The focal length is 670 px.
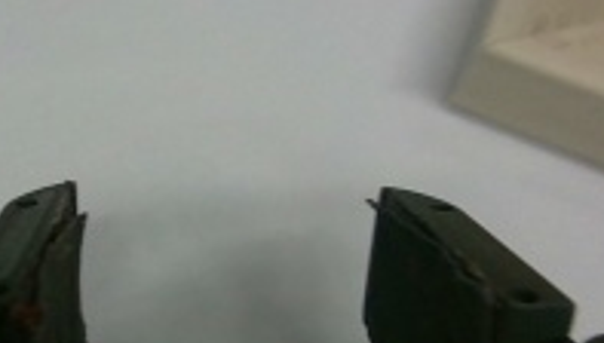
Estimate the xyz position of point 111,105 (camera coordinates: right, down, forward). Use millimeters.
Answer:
(-40, -14, 138)

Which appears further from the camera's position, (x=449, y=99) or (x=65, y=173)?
(x=449, y=99)

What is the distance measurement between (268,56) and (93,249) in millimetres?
63

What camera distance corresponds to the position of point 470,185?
14.6 cm

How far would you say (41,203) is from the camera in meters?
0.088

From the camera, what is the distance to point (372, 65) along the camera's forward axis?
0.528ft

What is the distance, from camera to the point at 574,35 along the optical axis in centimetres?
15.1

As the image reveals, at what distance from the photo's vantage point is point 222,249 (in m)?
0.124

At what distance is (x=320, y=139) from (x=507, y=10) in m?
0.046

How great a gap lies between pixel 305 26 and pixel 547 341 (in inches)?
4.24

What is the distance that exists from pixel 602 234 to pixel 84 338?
4.10 inches

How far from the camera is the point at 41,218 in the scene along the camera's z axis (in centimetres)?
8.3

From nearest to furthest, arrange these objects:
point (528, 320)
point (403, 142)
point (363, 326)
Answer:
point (528, 320)
point (363, 326)
point (403, 142)

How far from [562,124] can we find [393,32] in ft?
0.142

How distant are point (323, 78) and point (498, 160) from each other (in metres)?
0.041

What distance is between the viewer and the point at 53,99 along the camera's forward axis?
135mm

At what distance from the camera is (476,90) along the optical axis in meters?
0.149

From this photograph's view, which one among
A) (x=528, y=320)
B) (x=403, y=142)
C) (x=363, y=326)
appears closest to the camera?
(x=528, y=320)

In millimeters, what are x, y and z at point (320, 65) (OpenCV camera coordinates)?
(3, -24, 157)

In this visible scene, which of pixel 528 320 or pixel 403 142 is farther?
pixel 403 142

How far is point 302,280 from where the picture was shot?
0.409ft

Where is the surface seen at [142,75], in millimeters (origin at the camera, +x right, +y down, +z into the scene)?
(-35, -21, 145)

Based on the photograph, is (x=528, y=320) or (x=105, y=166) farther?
(x=105, y=166)
